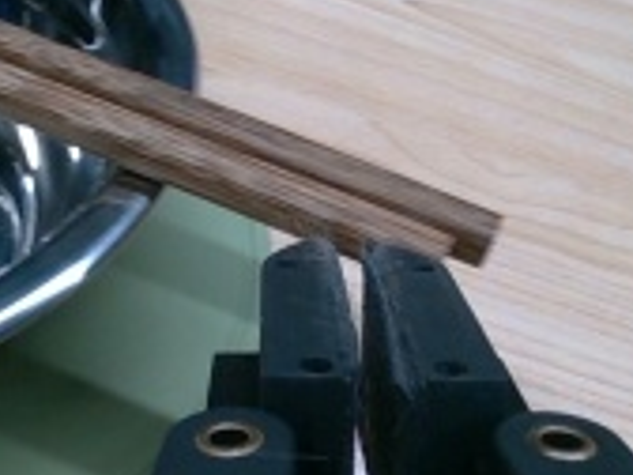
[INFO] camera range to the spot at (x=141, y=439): 139 mm
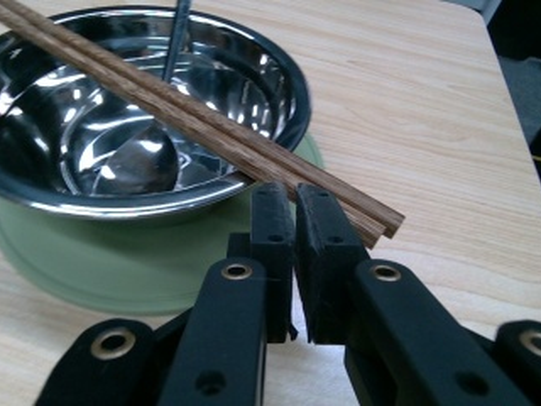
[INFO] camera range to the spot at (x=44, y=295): 136 mm
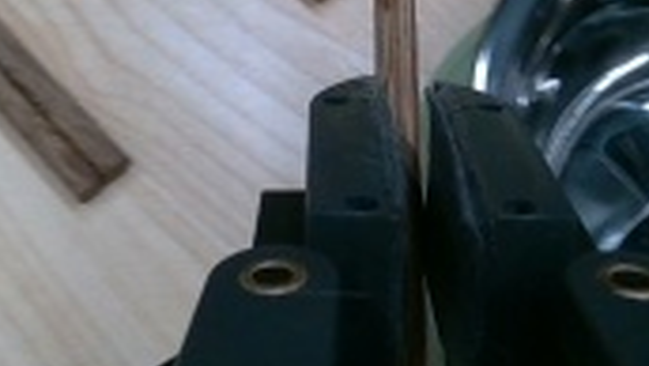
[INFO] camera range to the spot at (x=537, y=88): 164 mm
